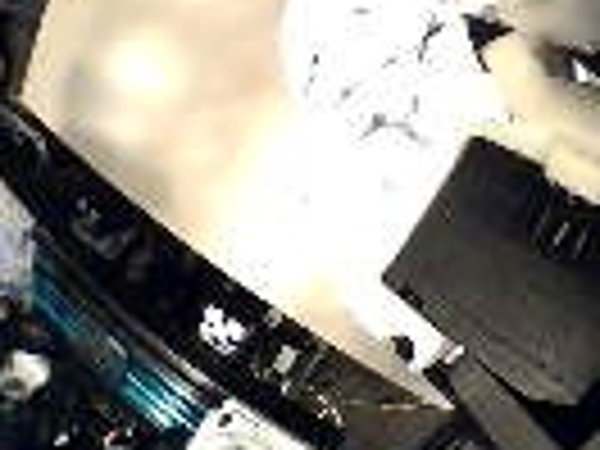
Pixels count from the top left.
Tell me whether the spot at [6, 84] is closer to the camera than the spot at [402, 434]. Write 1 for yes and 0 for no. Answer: 0
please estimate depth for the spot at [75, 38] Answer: around 384 millimetres
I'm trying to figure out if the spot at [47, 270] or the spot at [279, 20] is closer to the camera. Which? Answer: the spot at [279, 20]
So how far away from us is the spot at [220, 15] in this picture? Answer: around 308 millimetres
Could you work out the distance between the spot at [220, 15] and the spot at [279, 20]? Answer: around 69 millimetres
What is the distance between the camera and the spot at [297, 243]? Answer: around 332 millimetres
